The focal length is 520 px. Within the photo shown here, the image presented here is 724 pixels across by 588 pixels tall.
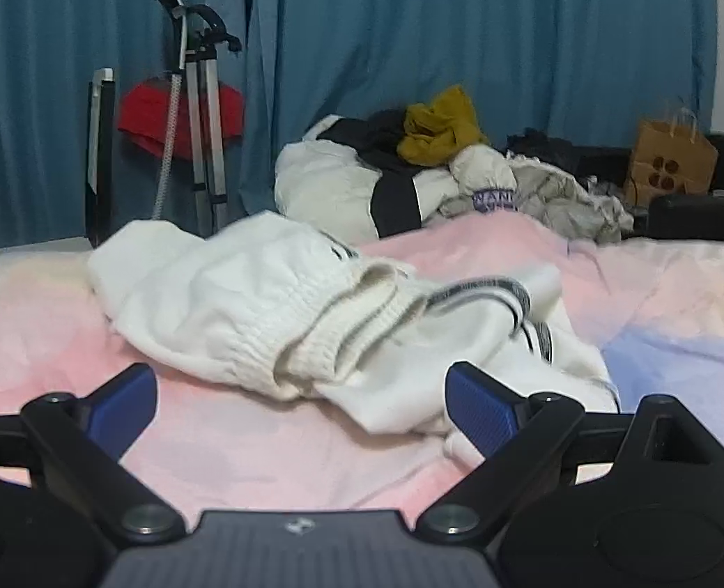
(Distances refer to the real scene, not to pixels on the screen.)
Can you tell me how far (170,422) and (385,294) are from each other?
22.9cm

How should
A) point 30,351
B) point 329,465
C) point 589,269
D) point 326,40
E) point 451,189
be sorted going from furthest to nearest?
1. point 326,40
2. point 451,189
3. point 589,269
4. point 30,351
5. point 329,465

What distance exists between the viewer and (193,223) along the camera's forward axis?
1728mm

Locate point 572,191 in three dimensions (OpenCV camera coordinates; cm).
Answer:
(59.3, -27.5, 135.7)

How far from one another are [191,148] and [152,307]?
125.9cm

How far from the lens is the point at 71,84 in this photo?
156.6cm

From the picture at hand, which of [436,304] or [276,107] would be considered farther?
[276,107]

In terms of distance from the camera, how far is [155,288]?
50.9cm

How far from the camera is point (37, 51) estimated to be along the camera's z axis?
4.887 ft

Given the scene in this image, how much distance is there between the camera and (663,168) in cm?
161.7

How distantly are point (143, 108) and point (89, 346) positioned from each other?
128.1 centimetres

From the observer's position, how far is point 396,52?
5.388ft

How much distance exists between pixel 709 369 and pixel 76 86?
1972 mm

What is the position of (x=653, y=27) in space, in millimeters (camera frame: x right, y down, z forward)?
(1251, -1060, 1712)

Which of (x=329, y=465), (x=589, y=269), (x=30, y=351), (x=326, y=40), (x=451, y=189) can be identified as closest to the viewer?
(x=329, y=465)

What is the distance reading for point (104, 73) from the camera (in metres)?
1.21

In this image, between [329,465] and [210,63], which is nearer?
[329,465]

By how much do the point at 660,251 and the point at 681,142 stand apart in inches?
44.41

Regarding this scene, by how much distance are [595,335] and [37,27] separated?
1.97 meters

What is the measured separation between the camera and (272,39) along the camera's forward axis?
158.0 centimetres

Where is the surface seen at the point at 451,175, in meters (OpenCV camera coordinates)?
(0.240, -0.309, 1.346)

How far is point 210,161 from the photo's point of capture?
1516 millimetres

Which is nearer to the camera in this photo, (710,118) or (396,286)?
(396,286)
